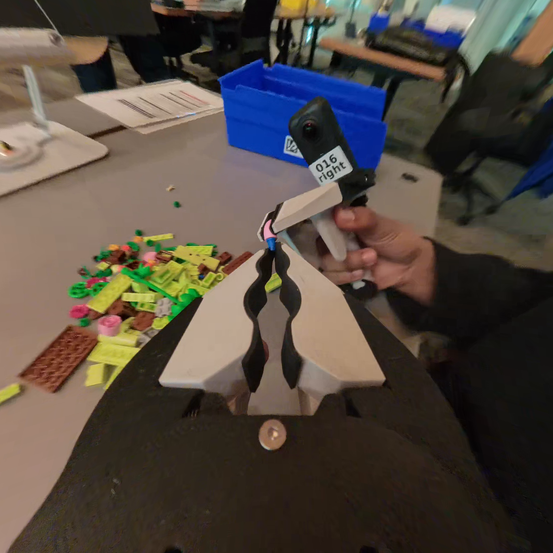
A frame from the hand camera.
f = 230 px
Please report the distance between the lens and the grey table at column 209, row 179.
Depth: 38.1 centimetres.
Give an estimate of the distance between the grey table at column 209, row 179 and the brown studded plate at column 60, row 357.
About 30.4 centimetres apart.
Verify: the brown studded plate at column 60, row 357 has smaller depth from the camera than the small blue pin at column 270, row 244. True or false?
False
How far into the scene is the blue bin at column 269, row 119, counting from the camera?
Estimated at 39.8 centimetres.
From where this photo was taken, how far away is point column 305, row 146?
It's roughly 24.9 centimetres from the lens.
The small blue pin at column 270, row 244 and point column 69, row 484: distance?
It comes to 11.6 centimetres.
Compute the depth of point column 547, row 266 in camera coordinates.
Roughly 152.7 centimetres from the viewpoint.
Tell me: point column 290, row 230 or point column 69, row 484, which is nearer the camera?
Point column 69, row 484 is nearer.
